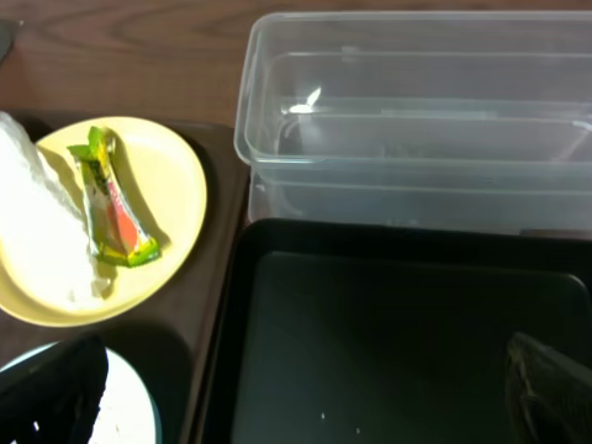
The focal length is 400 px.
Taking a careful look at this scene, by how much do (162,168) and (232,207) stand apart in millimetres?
74

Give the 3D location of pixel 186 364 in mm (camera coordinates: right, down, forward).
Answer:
(-77, 101, 284)

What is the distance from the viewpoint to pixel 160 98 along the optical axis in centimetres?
40.1

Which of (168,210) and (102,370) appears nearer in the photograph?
(102,370)

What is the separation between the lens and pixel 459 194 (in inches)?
10.26

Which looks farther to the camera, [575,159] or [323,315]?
[575,159]

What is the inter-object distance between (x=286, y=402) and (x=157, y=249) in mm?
150

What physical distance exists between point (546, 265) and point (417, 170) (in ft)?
0.48

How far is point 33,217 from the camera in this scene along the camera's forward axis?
316mm

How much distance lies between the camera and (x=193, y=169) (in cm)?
33.7

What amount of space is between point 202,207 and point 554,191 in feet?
0.82

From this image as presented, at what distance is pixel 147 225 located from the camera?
1.079ft

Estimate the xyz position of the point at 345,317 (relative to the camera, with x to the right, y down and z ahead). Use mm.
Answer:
(37, 70, 293)

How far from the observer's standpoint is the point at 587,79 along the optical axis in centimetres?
32.2

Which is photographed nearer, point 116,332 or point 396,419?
point 396,419

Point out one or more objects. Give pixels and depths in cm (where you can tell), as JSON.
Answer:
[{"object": "plate", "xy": [173, 173], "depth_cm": 34.6}, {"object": "napkin", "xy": [12, 186], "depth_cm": 32.1}, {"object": "black tray", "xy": [426, 333], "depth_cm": 28.6}, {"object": "clear tub", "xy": [463, 111]}]

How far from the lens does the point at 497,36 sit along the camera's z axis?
29.6 centimetres

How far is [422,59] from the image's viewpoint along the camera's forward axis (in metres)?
0.32
